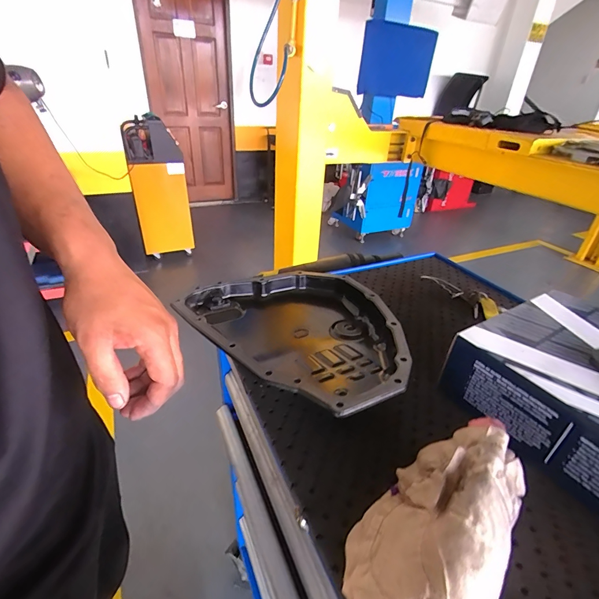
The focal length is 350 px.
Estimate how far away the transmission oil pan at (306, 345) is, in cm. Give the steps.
Edges: (195, 290), (403, 392)
Real size ≈ 29.9 cm
Size in the image = sqrt((403 - 195)^2 + (392 - 290)^2) = 232 px
Distance from the camera = focal length * real size / size in the image = 350 * 29.9 / 232 = 45.1 cm
